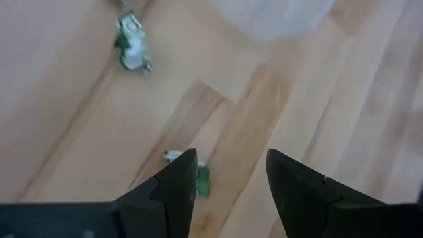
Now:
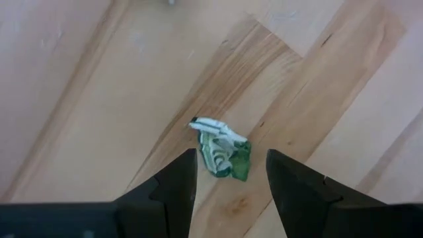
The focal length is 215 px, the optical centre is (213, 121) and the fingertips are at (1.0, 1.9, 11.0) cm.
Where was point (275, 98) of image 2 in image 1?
[221, 132]
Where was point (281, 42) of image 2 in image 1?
[220, 95]
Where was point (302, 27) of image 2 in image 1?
[232, 85]
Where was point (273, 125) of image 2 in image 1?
[222, 153]
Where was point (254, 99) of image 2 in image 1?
[207, 135]
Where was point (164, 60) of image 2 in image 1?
[139, 112]
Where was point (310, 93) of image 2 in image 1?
[245, 127]
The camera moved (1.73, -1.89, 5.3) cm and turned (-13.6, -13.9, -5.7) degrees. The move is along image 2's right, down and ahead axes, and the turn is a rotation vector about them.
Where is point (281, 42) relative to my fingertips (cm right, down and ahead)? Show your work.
Same point in image 1: (220, 95)
Lens distortion: small
Without the rotation = (220, 95) rotated by (13.6, 13.9, 5.7) degrees = (282, 42)
Parallax in x = 282 − 281 = 1 px, too small to triangulate
Estimated depth ≈ 14.7 cm
Right of the camera = (x − centre x) × depth / focal length = (281 − 213) × 14.7 / 215 = 4.6 cm
Down from the camera = (y − centre y) × depth / focal length = (42 − 121) × 14.7 / 215 = -5.4 cm
Offset = (right, down, depth) − fingertips = (4.6, -5.4, 14.7) − (1.0, 1.9, 11.0) = (3.6, -7.3, 3.7) cm
If I closed now, would that point be between the fingertips? no
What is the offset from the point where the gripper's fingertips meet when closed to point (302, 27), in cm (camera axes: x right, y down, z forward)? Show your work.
Same point in image 1: (232, 85)
Lens distortion: small
Without the rotation = (232, 85) rotated by (13.6, 13.9, 5.7) degrees = (297, 30)
Parallax in x = 297 − 302 = -5 px, too small to triangulate
Estimated depth ≈ 14.6 cm
Right of the camera = (x − centre x) × depth / focal length = (302 − 213) × 14.6 / 215 = 6.0 cm
Down from the camera = (y − centre y) × depth / focal length = (27 − 121) × 14.6 / 215 = -6.4 cm
Offset = (right, down, depth) − fingertips = (6.0, -6.4, 14.6) − (1.0, 1.9, 11.0) = (5.0, -8.3, 3.6) cm
If I closed now, would that point be between the fingertips? no
